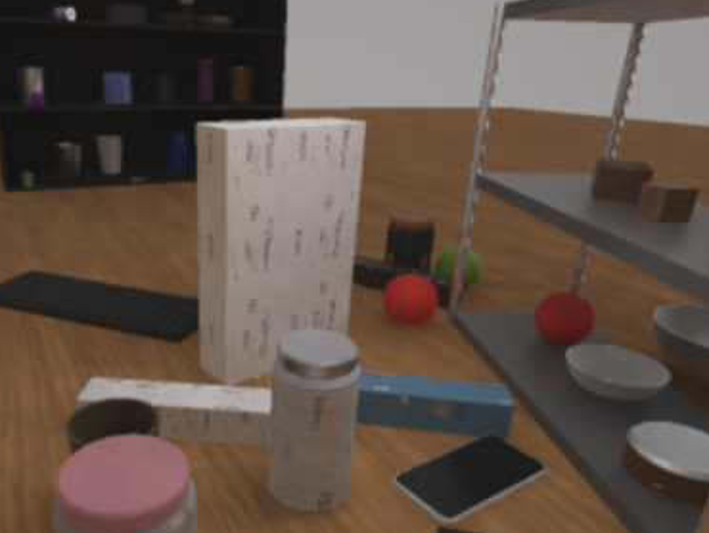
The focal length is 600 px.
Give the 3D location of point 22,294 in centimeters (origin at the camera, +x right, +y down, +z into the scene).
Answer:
(-50.1, 4.0, 83.5)

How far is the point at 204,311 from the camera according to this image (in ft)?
2.227

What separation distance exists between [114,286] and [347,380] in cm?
58.0

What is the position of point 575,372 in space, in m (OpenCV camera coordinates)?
(0.239, 0.119, 0.697)

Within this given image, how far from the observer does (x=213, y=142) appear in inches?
23.80

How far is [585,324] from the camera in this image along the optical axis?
0.802 m

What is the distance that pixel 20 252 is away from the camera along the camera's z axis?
1.074 metres

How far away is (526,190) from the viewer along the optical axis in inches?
29.17

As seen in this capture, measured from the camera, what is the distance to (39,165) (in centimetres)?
181.0

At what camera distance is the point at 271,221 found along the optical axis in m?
0.653

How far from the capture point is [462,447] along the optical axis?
59.3cm

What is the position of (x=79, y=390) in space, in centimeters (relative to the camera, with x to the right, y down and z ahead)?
(-31.1, 13.9, 62.9)

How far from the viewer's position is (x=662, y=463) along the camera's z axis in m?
0.531
